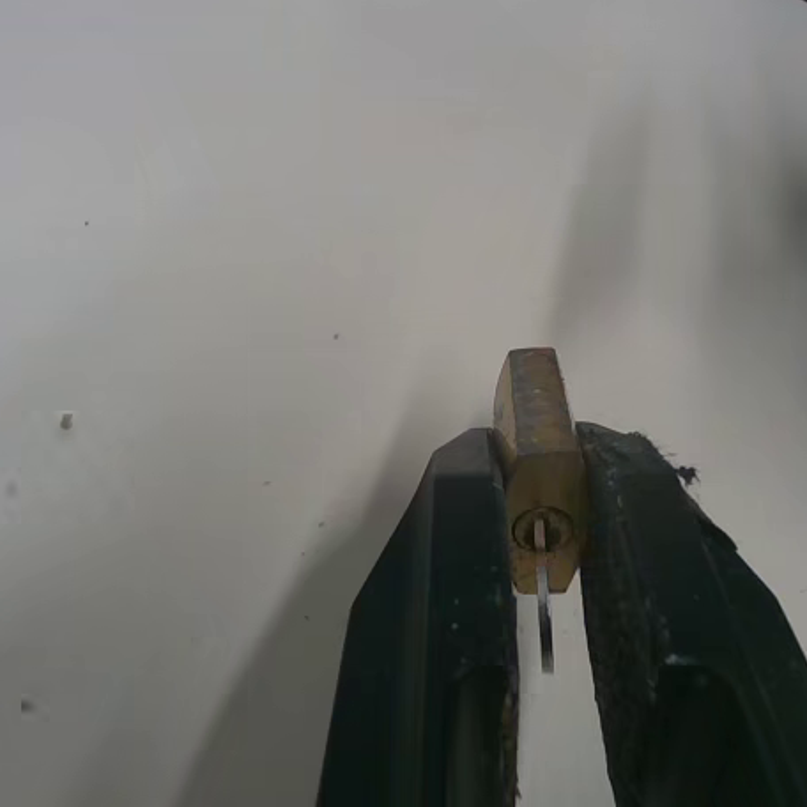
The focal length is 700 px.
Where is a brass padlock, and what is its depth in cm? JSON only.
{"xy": [540, 462], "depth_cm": 8.5}
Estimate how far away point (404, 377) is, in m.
0.150
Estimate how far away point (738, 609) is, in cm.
6.5
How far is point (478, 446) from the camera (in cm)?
8.9
